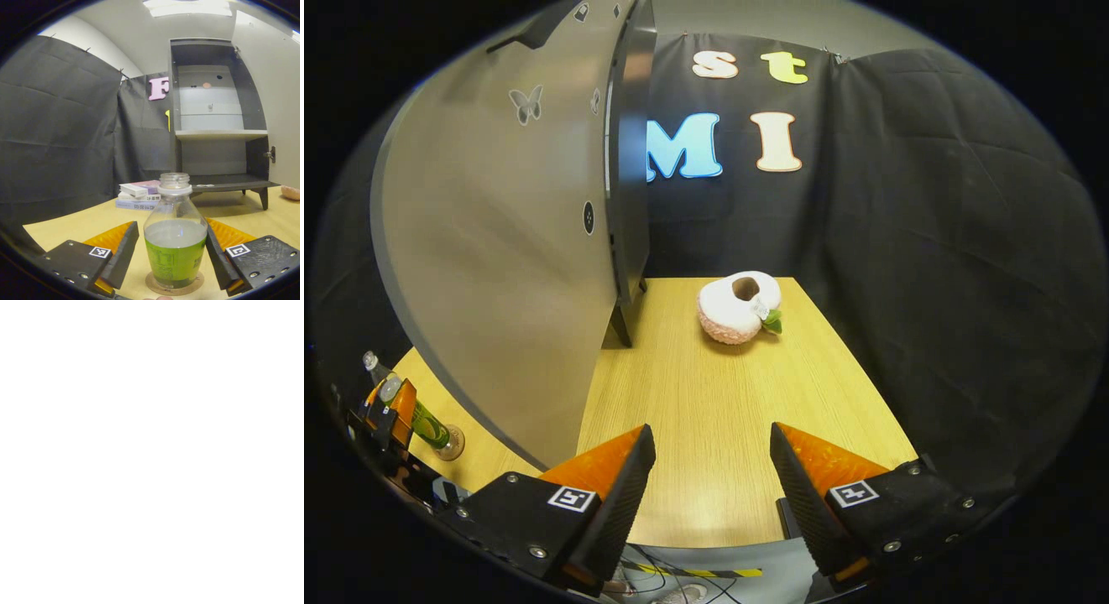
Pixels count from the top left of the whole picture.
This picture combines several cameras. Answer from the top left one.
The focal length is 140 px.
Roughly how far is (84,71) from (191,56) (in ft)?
3.096

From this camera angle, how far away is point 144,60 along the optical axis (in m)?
2.451

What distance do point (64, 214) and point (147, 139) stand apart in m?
0.963

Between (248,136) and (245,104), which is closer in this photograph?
(248,136)

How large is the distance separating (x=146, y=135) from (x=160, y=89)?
1.984 ft

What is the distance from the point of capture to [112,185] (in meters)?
1.083

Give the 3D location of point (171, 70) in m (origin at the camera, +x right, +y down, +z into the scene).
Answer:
(0.080, -0.384, 0.467)

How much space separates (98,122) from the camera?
42.42 inches

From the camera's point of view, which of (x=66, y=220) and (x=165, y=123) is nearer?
(x=66, y=220)

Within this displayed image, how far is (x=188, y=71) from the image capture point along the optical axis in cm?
75.7

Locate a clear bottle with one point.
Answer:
[175,246]

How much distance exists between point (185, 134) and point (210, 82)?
1.946 ft

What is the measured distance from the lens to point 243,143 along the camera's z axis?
61.1 cm

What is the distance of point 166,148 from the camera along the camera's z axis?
1077mm

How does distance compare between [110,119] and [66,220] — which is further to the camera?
[110,119]

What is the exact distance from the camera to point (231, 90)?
2.174 ft

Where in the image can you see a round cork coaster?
[152, 285]

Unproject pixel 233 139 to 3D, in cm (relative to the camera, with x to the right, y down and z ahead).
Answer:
(37.8, -5.8, 51.9)

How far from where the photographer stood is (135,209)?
21.33 inches

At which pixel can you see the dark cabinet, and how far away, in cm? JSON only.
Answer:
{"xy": [214, 104], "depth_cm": 69.5}
